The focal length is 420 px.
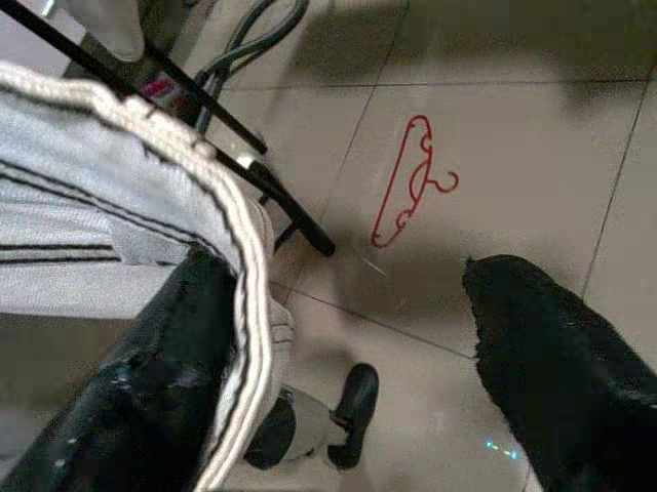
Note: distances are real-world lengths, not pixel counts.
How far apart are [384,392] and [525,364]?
29.40 inches

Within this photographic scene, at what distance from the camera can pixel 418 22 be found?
104.9 cm

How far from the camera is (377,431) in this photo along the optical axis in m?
0.75

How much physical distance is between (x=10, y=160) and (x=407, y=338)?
29.90 inches

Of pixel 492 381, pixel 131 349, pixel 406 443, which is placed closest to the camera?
pixel 131 349

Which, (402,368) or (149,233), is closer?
(149,233)

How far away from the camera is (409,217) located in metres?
0.88

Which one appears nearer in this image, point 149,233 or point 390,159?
point 149,233

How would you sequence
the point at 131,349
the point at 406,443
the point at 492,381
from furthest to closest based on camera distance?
1. the point at 406,443
2. the point at 492,381
3. the point at 131,349

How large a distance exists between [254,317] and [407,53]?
110.1 centimetres

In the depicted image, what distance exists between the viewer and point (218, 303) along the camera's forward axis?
6.9cm

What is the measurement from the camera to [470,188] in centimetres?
83.0

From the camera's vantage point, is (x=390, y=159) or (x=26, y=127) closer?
(x=26, y=127)

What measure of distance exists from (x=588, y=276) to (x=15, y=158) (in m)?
0.78

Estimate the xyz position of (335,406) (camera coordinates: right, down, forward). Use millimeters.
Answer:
(14, 326, 809)

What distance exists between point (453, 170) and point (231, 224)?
85.0cm

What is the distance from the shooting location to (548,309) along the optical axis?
72 mm

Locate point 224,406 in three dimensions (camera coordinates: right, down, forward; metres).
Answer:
(-0.016, 0.026, 0.065)

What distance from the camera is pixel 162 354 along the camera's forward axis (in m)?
0.06

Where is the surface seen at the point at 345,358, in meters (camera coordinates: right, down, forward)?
(0.035, 0.240, 0.842)

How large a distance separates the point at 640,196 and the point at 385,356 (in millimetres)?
517

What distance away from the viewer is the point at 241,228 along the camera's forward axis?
0.230 ft

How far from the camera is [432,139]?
913 mm
